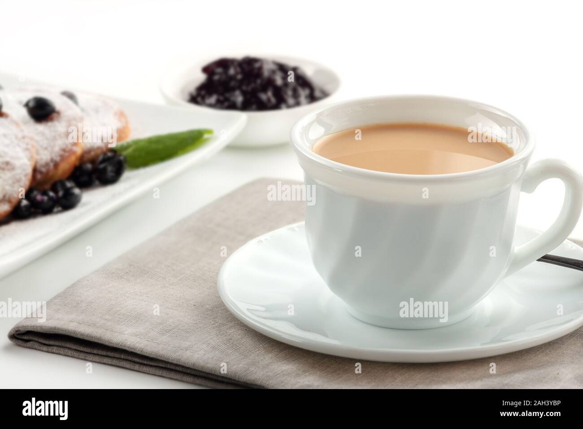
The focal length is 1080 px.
- I want to know how far the cup rim @ (403, 176) is from the camera. [inches] Leave out the unit.
= 15.0
- I want to know how far the pancake @ (50, 135) is from the camera. [inches] Leave out the unit.
= 21.7
- I want to know how far the white bowl @ (256, 120) is from the camera. [inches] Leave out the unit.
= 23.7
- I want to know how far the spot at (67, 272) is from the camera. [inches] Leave out the unit.
= 19.2
- I want to know how far the spot at (32, 224) is from the camera. [inches] Leave out the unit.
= 20.0
- I want to know how far the spot at (172, 140) is from the camera. [inches] Leave out the unit.
= 22.7
